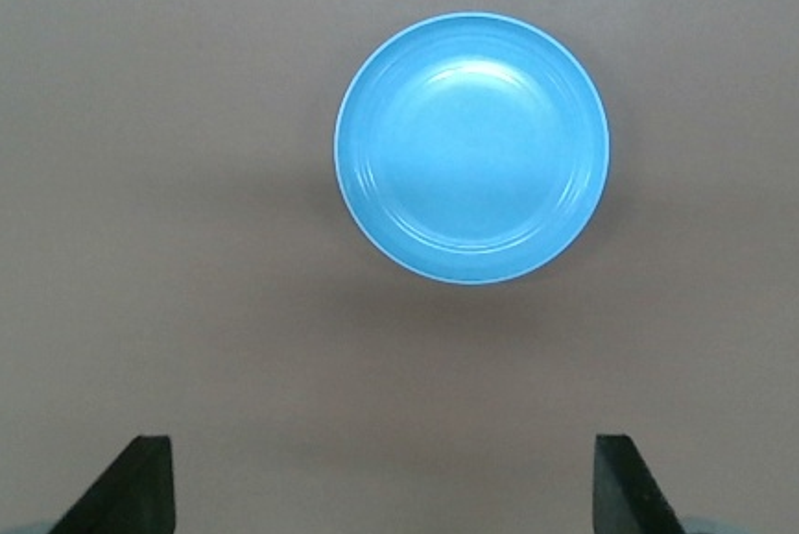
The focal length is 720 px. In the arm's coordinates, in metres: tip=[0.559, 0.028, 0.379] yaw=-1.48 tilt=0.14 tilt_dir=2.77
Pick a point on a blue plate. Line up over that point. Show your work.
Blue plate: pixel (471, 135)
Going straight down, the gripper lands at: (448, 155)
Gap right in the image ≈ 0.017 m
Gap up in the image ≈ 0.014 m
Image right, in the arm's axes = (cos(yaw), sin(yaw)) = (cos(-1.48), sin(-1.48)) = (0.091, -0.996)
Image up, in the arm's axes = (-sin(yaw), cos(yaw)) = (0.996, 0.091)
Move = gap right × image right + gap up × image up = 0.017 × (0.091, -0.996) + 0.014 × (0.996, 0.091) = (0.015, -0.016) m
Target = tip + move = (0.559, 0.028) + (0.015, -0.016) = (0.574, 0.012) m
Length of the move = √(0.015² + (-0.016)²) = 0.022 m
Lined up already (within 0.02 m)? 0.022 ≥ 0.02, so no
